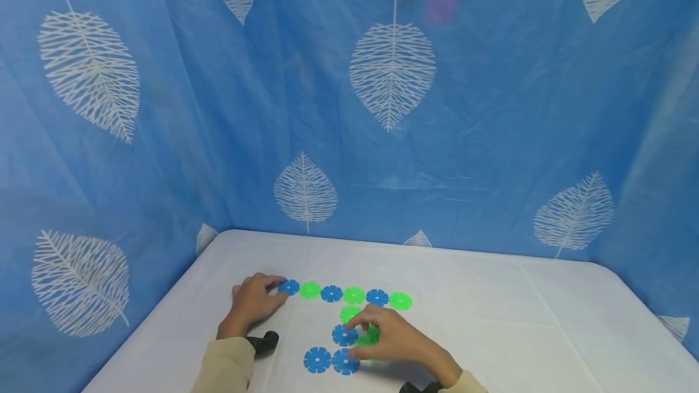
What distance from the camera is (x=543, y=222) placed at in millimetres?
746

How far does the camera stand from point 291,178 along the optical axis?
75.8cm

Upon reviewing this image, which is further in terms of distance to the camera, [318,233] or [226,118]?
[318,233]

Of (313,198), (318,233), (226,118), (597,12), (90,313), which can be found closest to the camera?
(90,313)

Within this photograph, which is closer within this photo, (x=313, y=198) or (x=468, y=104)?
(x=468, y=104)

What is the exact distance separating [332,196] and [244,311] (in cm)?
35.3

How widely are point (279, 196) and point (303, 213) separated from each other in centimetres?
8.5

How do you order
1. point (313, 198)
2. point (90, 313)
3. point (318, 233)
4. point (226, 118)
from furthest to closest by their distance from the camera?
point (318, 233), point (313, 198), point (226, 118), point (90, 313)

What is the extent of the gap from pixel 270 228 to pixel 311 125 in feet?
1.204

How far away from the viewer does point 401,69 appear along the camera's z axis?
60.0 cm

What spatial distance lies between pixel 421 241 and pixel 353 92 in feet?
1.500

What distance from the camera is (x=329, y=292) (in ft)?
2.232

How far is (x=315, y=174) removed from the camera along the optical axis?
0.754 meters

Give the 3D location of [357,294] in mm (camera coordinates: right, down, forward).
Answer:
(16, 235, 681)

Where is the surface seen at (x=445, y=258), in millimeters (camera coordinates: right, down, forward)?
(237, 170, 793)

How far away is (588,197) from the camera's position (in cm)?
70.2

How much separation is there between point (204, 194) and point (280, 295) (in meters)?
0.355

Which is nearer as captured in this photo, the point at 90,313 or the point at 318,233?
the point at 90,313

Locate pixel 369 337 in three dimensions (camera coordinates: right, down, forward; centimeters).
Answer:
(3.5, 28.6, 58.3)

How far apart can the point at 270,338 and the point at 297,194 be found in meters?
0.368

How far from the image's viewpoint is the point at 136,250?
1.903 feet

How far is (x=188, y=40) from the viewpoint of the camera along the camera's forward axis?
1.893ft

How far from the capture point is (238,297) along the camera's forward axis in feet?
2.047
